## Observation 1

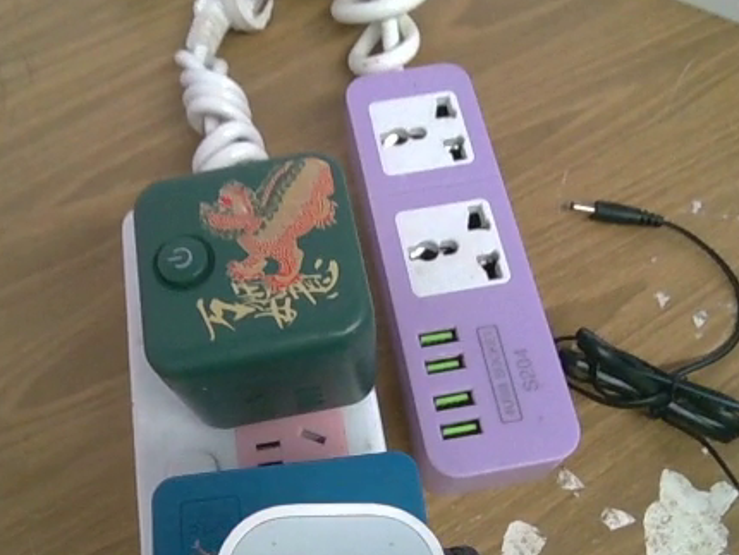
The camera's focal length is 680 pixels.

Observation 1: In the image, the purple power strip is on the right.
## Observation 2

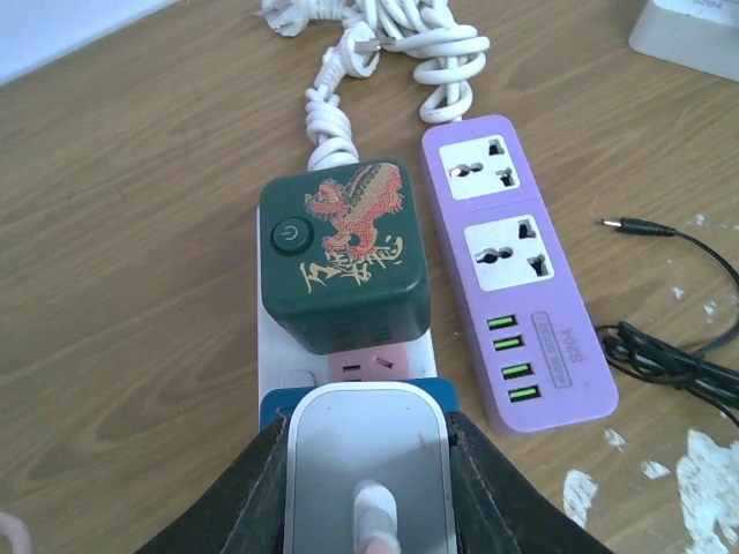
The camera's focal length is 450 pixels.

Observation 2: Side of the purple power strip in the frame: right.
